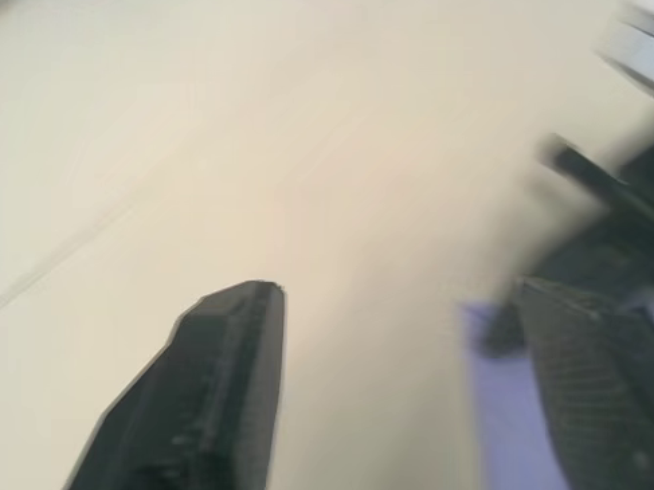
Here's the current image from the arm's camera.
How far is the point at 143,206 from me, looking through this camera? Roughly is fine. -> About 276 mm.
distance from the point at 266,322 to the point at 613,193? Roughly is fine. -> About 131 mm.
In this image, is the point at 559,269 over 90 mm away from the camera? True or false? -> True.
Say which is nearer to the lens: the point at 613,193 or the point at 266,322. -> The point at 266,322.
